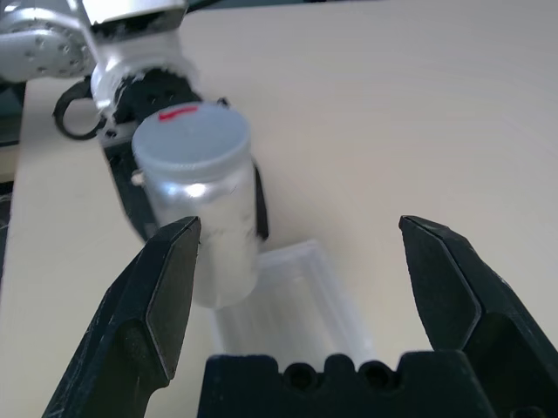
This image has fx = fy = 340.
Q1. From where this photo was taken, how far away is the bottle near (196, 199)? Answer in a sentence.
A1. Looking through the camera, the bottle near (196, 199) is about 137mm away.

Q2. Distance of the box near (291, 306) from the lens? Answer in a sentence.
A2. The distance between the camera and the box near (291, 306) comes out to 278mm.

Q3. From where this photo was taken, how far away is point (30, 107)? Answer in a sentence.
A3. The distance between the camera and point (30, 107) comes out to 437mm.

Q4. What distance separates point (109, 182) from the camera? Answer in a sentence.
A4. In this image, the depth of point (109, 182) is roughly 360mm.

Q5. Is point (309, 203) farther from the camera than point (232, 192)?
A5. yes

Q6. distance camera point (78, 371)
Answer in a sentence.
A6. Point (78, 371) lies at roughly 65mm from the camera.

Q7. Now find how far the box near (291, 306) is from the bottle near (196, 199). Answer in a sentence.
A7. The segment joining the bottle near (196, 199) and the box near (291, 306) has a length of 169mm.

